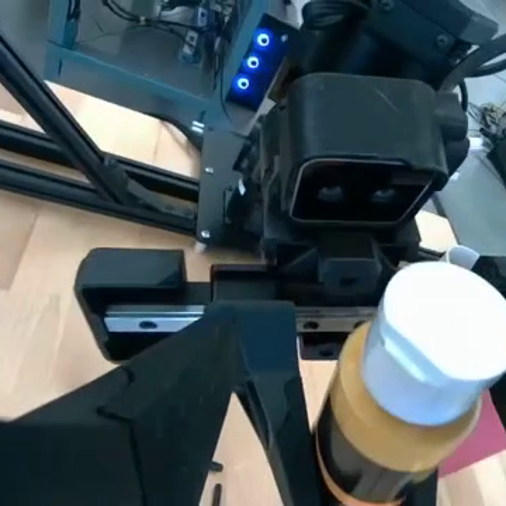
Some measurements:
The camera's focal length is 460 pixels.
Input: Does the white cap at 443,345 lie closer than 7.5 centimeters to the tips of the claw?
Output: yep
